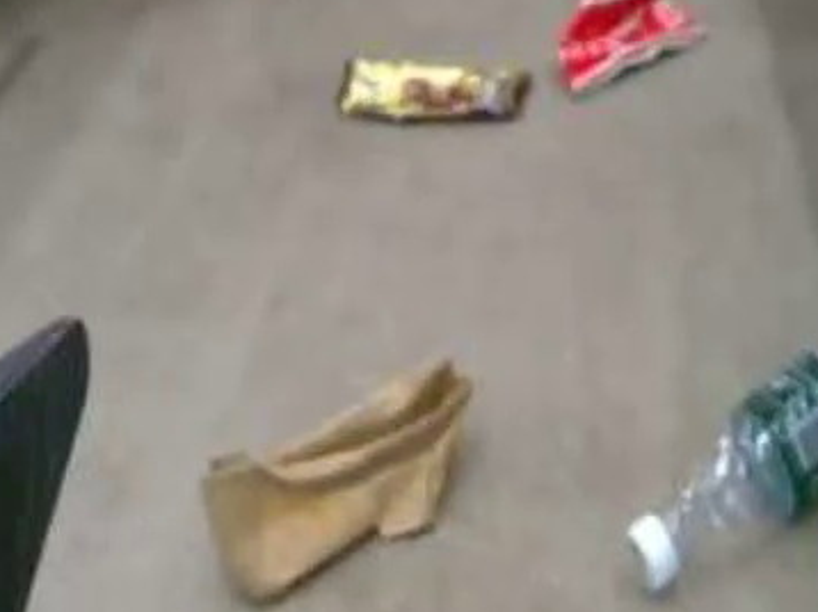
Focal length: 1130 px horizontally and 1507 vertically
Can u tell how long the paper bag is about 0.172 m
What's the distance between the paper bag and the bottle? about 0.272 m
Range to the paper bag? about 0.747 m
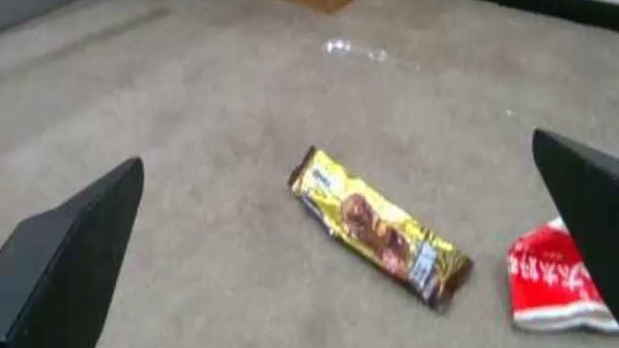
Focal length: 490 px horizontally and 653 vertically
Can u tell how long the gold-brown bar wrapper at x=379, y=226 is about 0.204 m
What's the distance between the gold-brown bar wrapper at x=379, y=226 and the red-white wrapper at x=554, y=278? about 0.168 m
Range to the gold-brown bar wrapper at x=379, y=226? about 0.512 m
